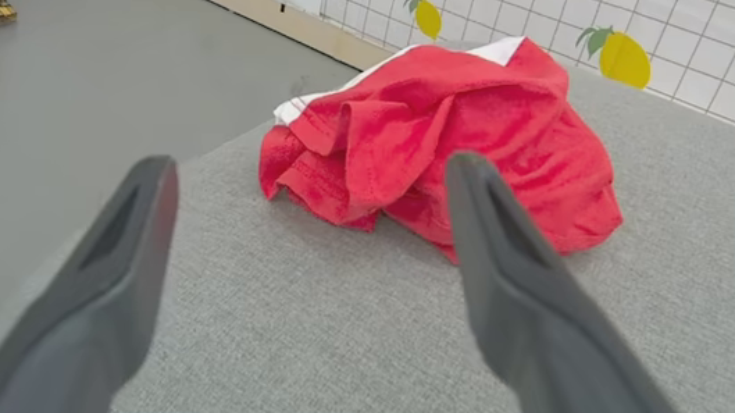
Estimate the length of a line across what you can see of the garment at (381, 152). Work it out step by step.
Real span ≈ 17.9 cm
Edge pixels: (260, 158), (599, 142)
Span in pixels = √((599 − 260)² + (158 − 142)²) = 339 px
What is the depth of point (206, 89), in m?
1.240
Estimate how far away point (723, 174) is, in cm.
44.2
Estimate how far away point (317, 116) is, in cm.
34.6
